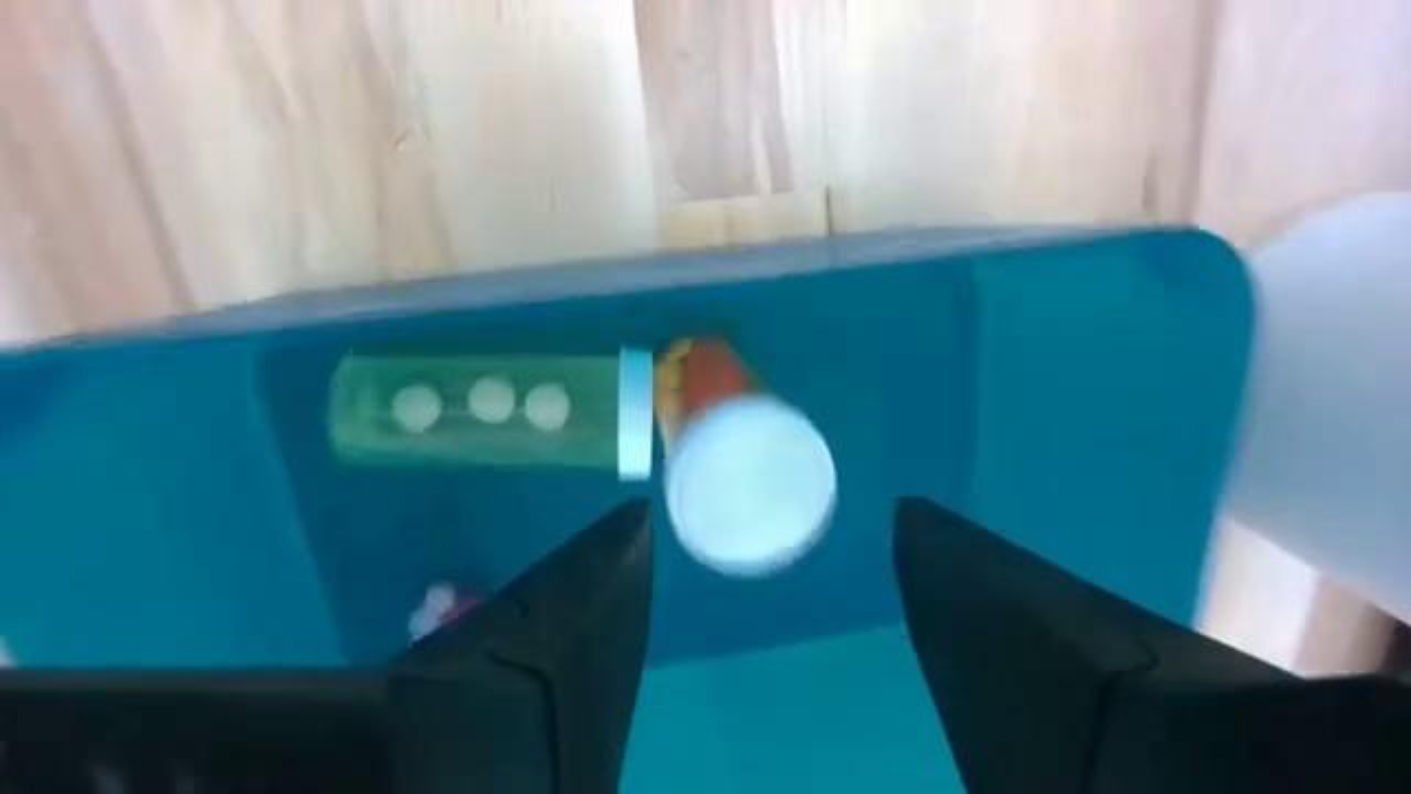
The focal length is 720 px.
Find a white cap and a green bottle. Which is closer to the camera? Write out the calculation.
White cap: pixel (752, 477), depth ≈ 10.7 cm
Green bottle: pixel (424, 409), depth ≈ 14.9 cm
Depths: 10.7 < 14.9
Closer: white cap
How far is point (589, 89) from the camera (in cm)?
14.5
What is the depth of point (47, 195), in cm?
13.7
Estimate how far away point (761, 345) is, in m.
0.168
